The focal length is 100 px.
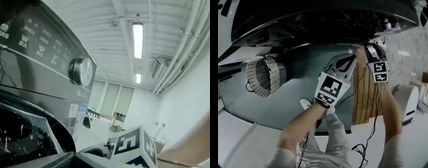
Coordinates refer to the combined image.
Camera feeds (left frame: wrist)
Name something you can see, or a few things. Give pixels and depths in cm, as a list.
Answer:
- control panel (13, 39): 7.7 cm

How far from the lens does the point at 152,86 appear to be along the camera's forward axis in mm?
5392

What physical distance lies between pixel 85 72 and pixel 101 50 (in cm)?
369.1

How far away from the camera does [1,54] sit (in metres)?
0.066

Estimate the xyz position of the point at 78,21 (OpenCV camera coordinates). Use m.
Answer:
(-0.589, -1.682, 2.392)

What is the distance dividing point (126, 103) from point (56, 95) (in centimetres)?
560.3

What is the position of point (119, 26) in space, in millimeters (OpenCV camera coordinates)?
(409, -1356, 2314)

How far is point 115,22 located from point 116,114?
4.521 metres

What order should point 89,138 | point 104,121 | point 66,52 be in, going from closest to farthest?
1. point 66,52
2. point 89,138
3. point 104,121

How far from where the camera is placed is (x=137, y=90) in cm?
560.4

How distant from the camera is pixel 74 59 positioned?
195 millimetres

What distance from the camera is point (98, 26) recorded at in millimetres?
2510

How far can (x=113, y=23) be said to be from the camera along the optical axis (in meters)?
1.918

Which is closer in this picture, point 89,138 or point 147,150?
point 147,150

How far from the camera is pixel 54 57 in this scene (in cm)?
14.1

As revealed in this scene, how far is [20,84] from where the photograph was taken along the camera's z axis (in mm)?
91

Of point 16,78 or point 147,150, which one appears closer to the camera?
point 16,78

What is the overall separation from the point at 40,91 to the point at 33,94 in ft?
0.041
